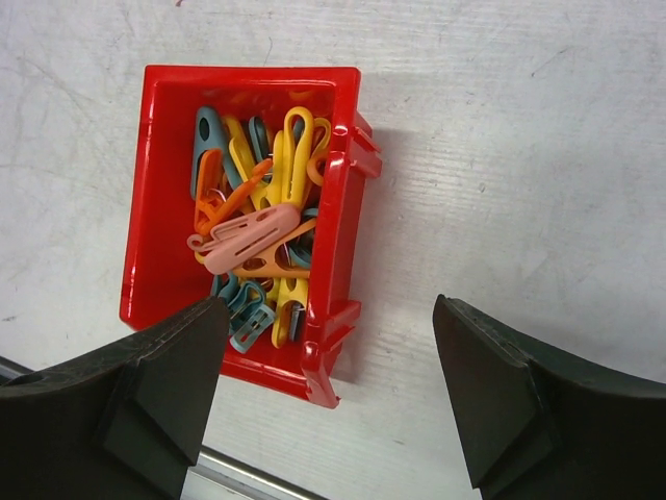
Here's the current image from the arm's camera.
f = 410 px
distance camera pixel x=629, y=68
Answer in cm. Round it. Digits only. 21
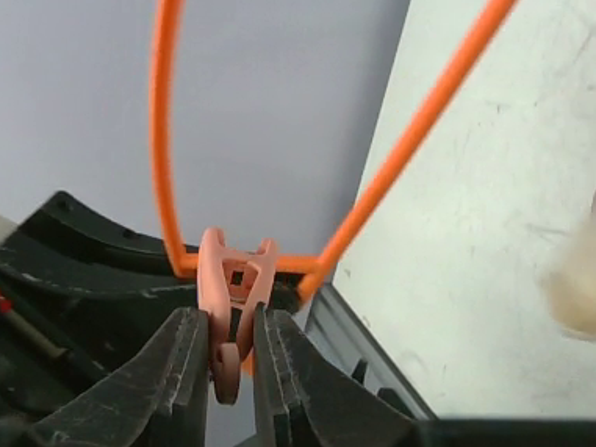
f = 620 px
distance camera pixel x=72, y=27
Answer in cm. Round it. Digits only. 55
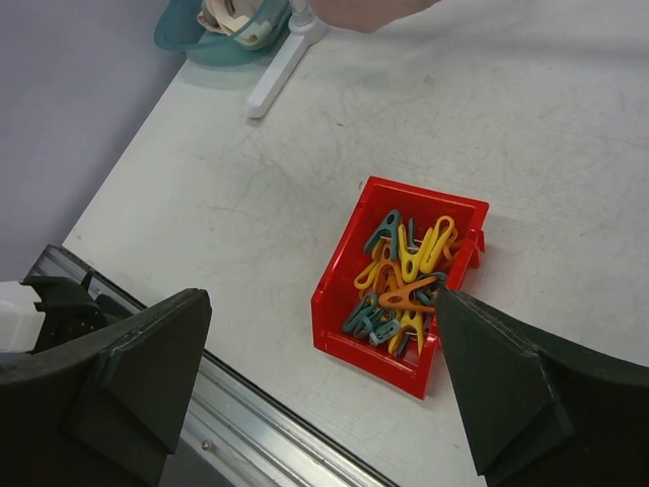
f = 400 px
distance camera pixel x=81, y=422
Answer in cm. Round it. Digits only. 7
